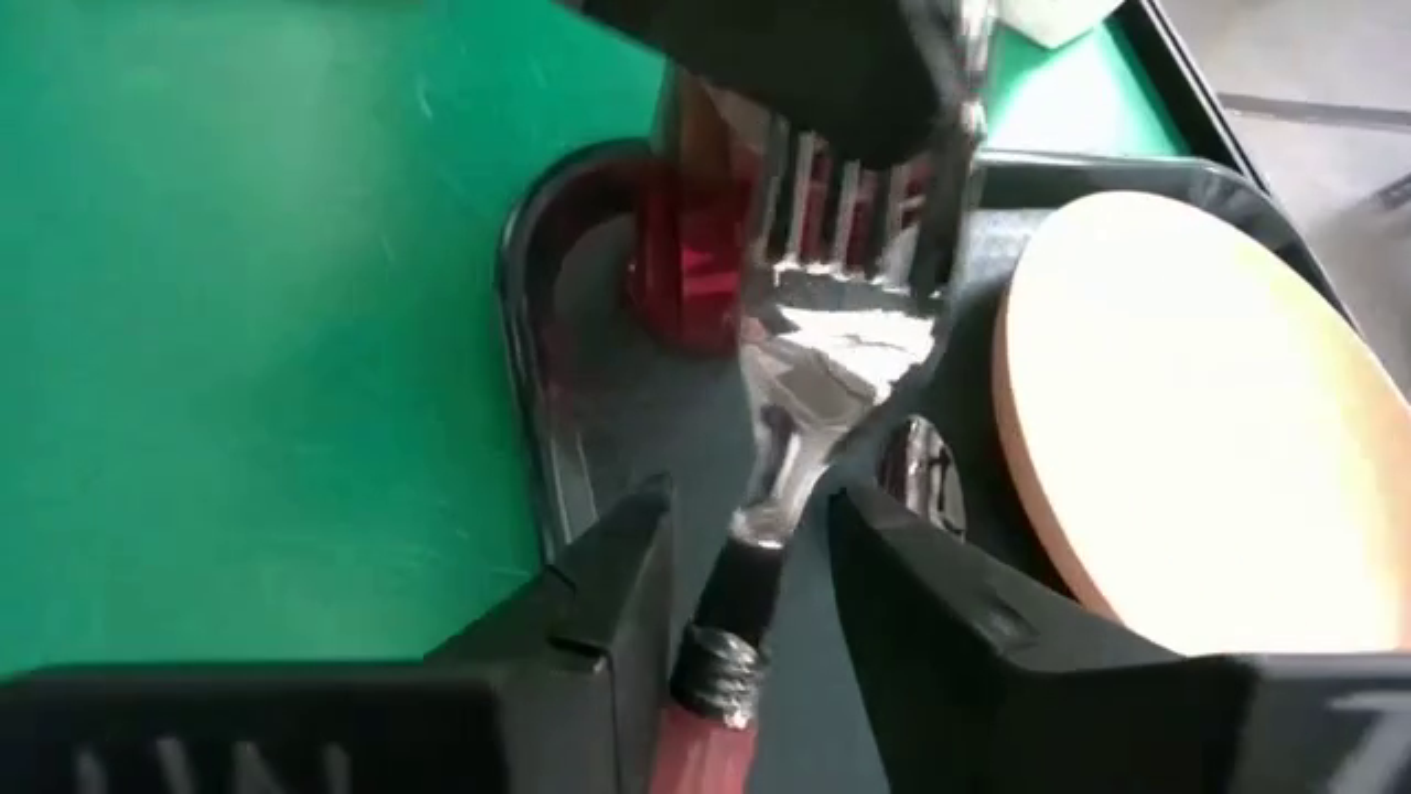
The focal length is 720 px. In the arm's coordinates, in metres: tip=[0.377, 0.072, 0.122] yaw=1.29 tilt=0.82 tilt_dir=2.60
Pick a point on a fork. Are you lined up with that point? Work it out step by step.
Fork: at (777, 477)
Going straight down, the gripper lands at: (771, 517)
Error right in the image ≈ -0.003 m
Error up in the image ≈ 0.001 m
Image right, in the arm's axes = (cos(yaw), sin(yaw)) = (cos(1.29), sin(1.29)) = (0.277, 0.961)
Image up, in the arm's axes = (-sin(yaw), cos(yaw)) = (-0.961, 0.277)
Move = error right · image right + error up · image up = -0.003 · (0.277, 0.961) + 0.001 · (-0.961, 0.277) = (-0.002, -0.003) m
New position = tip + move = (0.377, 0.072) + (-0.002, -0.003) = (0.375, 0.069) m
Distance to move = √((-0.002)² + (-0.003)²) = 0.004 m
Lined up (within 0.02 m)? 0.004 < 0.02, so yes
